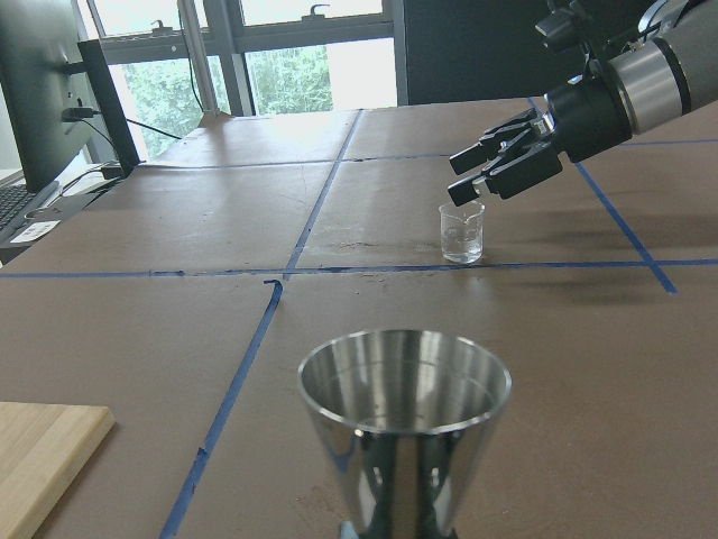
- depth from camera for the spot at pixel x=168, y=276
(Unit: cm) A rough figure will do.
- 63 cm
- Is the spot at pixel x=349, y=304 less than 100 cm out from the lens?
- yes
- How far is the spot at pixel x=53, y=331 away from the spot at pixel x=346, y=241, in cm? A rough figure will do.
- 34 cm
